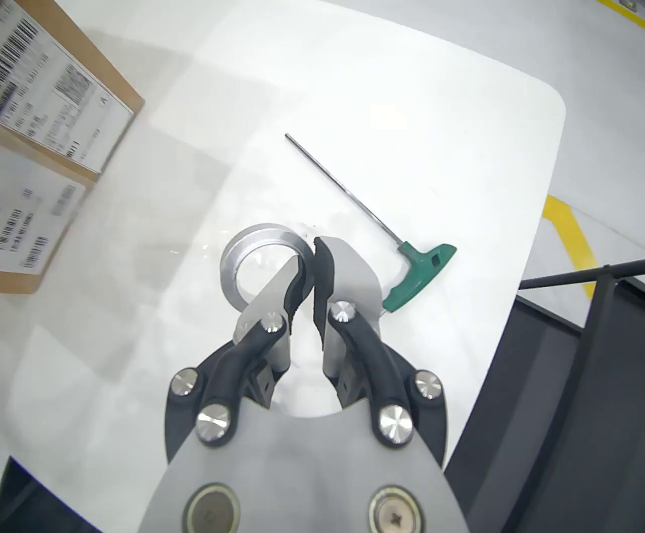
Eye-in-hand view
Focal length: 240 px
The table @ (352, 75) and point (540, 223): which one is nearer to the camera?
The table @ (352, 75).
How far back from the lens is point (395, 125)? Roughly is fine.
23 cm.
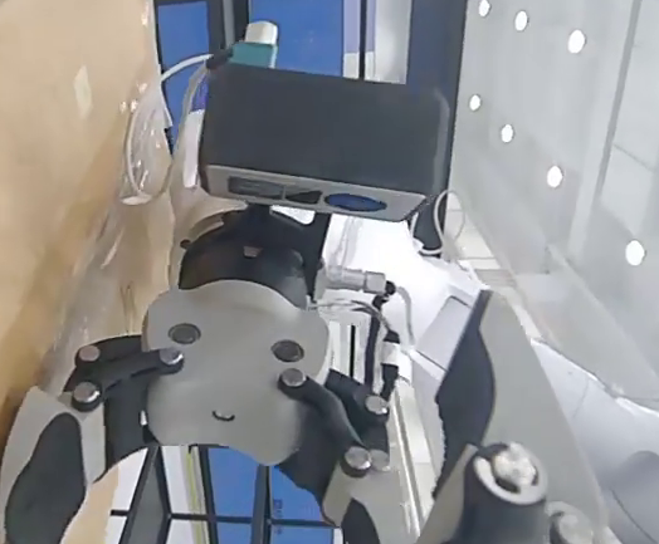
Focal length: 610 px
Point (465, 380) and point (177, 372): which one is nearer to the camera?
Point (465, 380).
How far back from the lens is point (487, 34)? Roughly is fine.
607 cm.
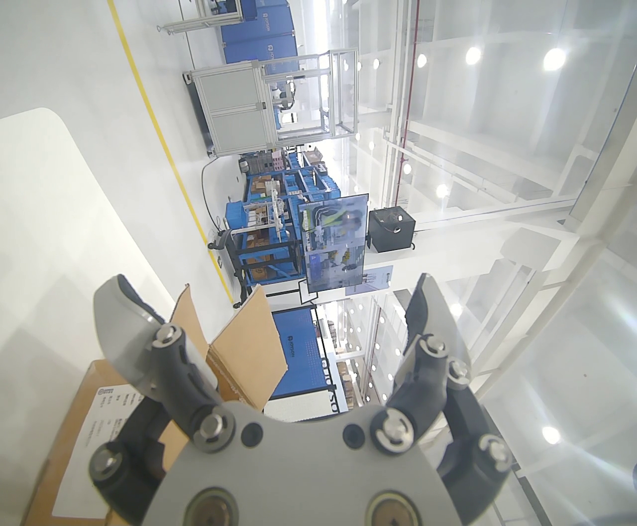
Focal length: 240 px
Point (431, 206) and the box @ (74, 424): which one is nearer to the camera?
The box @ (74, 424).
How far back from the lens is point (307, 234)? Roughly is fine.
283 cm.
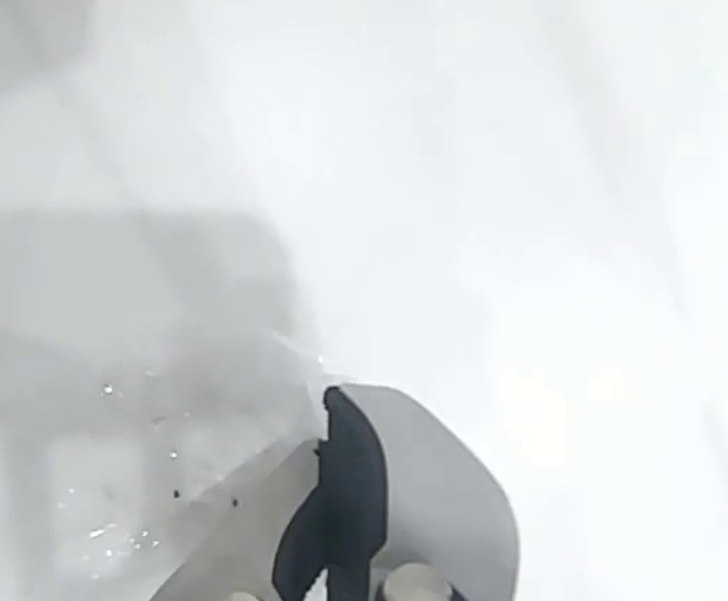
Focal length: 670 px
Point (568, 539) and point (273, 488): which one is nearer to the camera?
Point (273, 488).
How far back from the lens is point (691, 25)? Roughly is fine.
13 cm.
